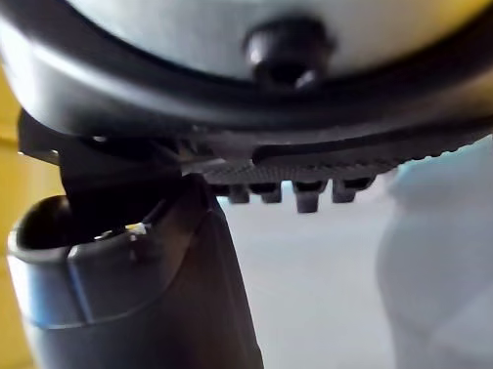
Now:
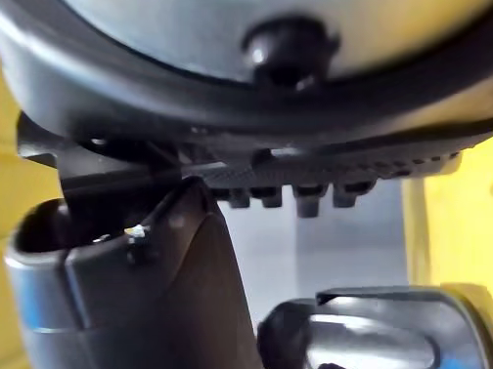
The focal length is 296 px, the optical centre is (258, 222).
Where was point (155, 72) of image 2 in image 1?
moved
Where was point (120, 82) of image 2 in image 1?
moved
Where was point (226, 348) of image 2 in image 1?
on the gripper
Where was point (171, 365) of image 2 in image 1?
on the gripper
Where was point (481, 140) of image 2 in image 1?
on the gripper
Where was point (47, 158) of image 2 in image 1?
on the gripper
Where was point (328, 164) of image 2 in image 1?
on the gripper
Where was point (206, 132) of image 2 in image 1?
on the gripper
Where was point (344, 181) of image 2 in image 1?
on the gripper
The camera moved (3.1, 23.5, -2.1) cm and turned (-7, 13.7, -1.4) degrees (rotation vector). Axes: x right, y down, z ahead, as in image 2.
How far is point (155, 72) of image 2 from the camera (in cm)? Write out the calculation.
In image 1: it moved, so can't triangulate
Estimated depth ≈ 5.7 cm
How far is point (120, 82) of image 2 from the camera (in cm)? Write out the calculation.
In image 1: it moved, so can't triangulate
Estimated depth ≈ 5.7 cm
